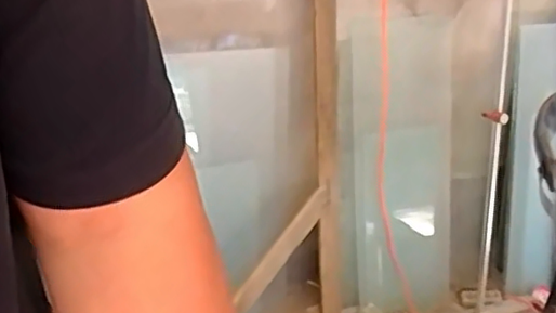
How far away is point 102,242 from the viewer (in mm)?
331

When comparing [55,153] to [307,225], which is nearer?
[55,153]

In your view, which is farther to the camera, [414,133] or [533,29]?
[414,133]

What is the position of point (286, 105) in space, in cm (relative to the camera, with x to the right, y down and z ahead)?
(2.1, -12.9, 171.9)

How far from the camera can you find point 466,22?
1.872m

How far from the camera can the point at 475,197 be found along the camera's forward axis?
2.011 m

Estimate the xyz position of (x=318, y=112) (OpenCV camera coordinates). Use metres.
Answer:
(0.102, -0.111, 1.692)

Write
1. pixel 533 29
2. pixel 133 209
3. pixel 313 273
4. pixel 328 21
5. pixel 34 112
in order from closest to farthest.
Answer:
pixel 34 112
pixel 133 209
pixel 328 21
pixel 533 29
pixel 313 273

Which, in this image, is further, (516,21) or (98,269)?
(516,21)

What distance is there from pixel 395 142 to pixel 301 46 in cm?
55.7

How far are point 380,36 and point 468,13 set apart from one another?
1.021ft

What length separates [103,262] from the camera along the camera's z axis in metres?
0.333

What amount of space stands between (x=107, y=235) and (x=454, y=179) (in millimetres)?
1802

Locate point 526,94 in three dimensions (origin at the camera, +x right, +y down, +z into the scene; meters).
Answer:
(0.688, -0.171, 1.862)

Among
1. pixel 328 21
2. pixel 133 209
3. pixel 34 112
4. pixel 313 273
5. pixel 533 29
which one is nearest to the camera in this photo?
pixel 34 112

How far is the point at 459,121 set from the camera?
1942 millimetres

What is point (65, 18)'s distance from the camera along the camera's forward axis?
26.9 cm

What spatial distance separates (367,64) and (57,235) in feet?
4.874

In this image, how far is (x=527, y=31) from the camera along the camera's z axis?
1.839 meters

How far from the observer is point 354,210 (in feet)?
6.113

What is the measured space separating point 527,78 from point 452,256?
0.585m

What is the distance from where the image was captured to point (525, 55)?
184.3 cm
